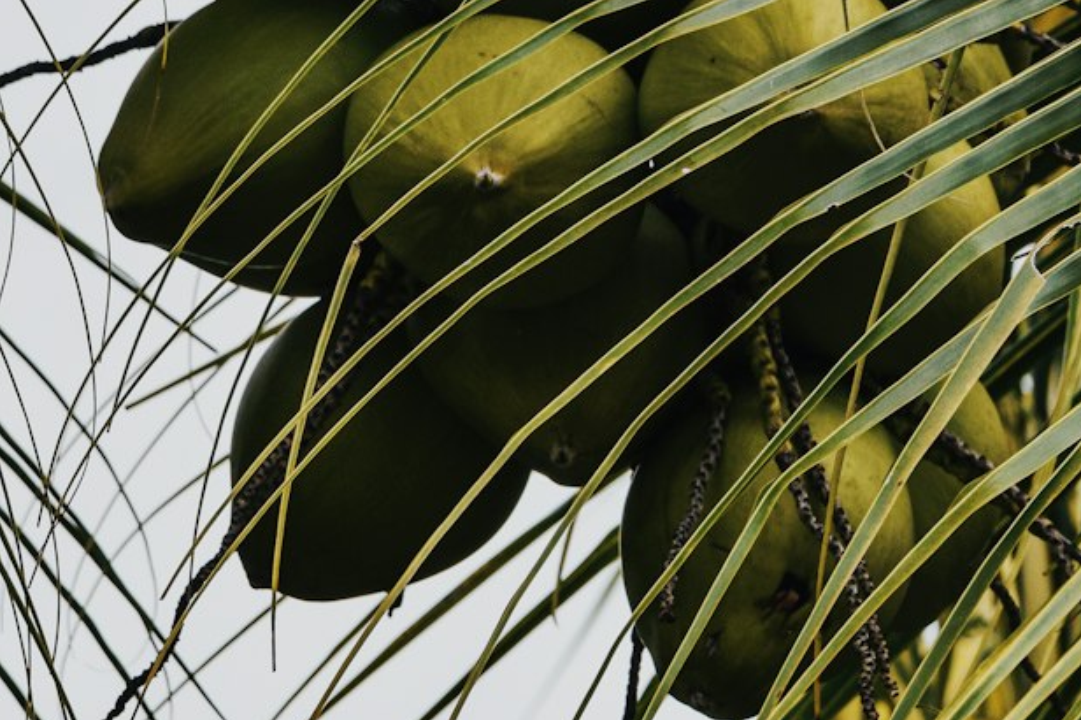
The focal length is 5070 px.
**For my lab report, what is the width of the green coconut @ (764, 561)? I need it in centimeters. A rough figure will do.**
16 cm

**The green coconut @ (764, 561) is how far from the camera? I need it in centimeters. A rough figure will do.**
308 cm

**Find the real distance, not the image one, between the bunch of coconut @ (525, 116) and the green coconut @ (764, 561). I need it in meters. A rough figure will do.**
0.37 m

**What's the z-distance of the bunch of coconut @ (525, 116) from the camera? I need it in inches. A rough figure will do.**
112 in

